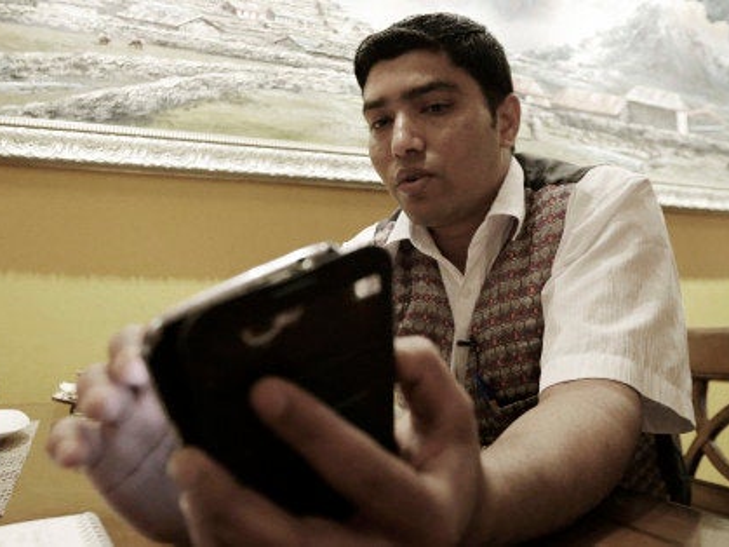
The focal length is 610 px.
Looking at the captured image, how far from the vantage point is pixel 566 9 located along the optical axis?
175cm

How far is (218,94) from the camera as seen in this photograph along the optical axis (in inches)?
55.3

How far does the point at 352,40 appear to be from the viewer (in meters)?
1.53

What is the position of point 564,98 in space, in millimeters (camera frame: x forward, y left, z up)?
(1705, -562, 491)

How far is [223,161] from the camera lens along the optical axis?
4.53 ft

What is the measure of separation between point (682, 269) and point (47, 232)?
5.53ft

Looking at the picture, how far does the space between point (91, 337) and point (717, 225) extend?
1.76 m

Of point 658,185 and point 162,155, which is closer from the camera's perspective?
point 162,155

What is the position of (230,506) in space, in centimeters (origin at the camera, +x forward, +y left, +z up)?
(22, 5, -9)

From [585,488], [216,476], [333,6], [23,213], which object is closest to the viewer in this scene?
[216,476]

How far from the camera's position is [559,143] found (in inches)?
65.9

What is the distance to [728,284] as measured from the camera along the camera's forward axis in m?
1.83

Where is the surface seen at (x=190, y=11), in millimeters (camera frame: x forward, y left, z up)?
(1415, 408, 613)

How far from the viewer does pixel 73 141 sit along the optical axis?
129 centimetres

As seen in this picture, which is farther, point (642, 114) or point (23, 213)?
point (642, 114)

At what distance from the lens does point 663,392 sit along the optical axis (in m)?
0.62

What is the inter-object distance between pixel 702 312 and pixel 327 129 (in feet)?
3.95

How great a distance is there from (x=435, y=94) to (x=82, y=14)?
884mm

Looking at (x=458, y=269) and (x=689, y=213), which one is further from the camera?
(x=689, y=213)

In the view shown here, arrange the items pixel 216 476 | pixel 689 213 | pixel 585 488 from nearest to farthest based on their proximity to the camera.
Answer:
1. pixel 216 476
2. pixel 585 488
3. pixel 689 213

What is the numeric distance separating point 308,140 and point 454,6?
0.57 meters

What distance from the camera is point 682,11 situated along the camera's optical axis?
6.19ft

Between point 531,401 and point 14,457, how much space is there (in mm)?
619
